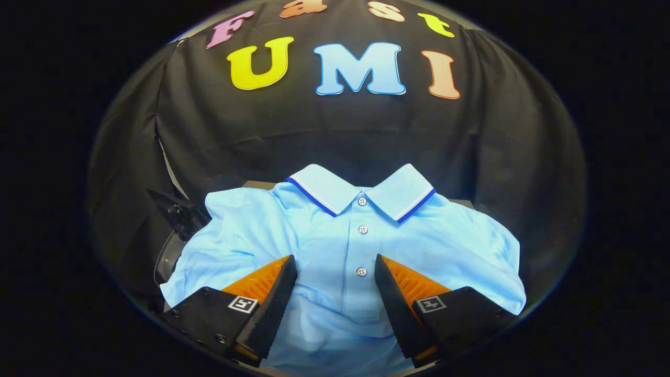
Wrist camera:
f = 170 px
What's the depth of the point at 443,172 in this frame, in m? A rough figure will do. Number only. 0.71
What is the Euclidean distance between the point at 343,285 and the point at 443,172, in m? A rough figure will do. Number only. 0.79
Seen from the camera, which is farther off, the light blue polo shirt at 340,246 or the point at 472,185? point at 472,185
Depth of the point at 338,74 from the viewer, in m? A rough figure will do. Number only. 0.51
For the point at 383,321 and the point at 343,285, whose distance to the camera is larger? point at 343,285
